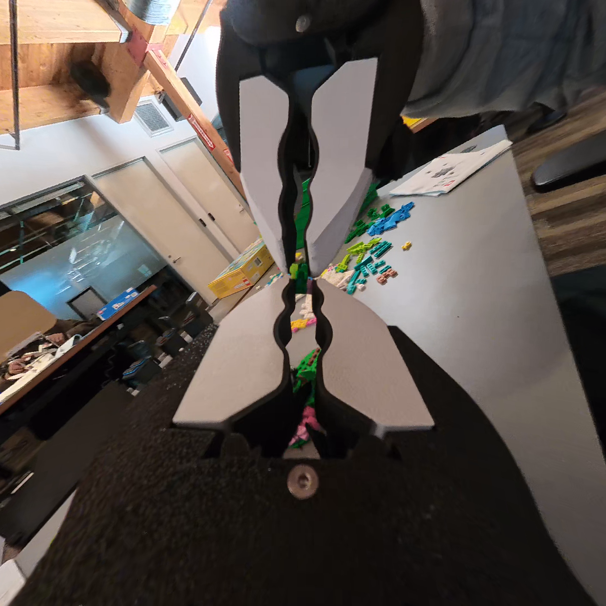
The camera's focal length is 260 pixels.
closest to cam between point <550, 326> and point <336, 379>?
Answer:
Point <336, 379>
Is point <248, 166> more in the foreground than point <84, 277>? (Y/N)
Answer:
Y
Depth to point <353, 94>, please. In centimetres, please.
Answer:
10.7 centimetres
